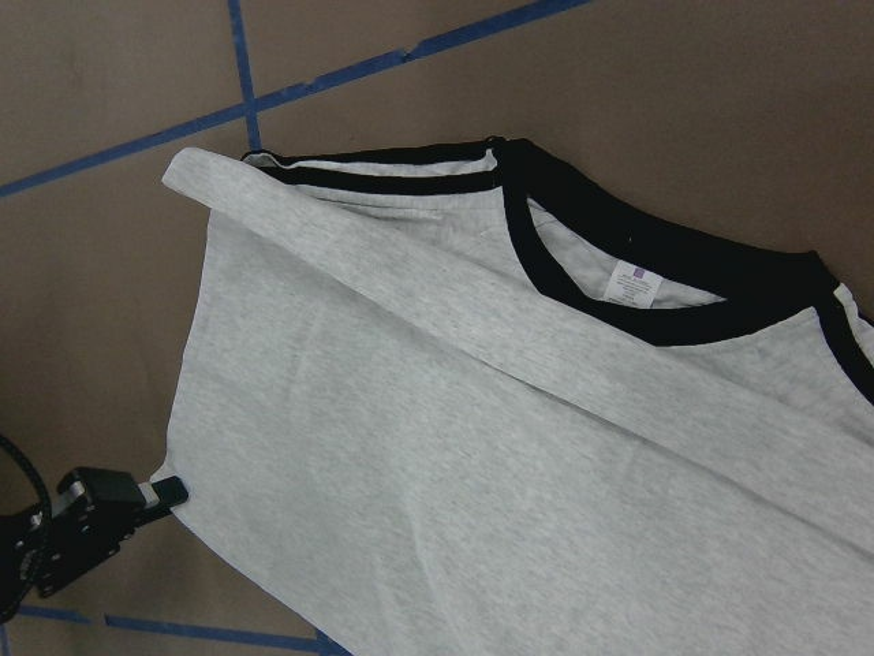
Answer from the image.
Input: Not the length, the width: how wide is the small white label, in inches?
Output: Roughly 1.0 inches
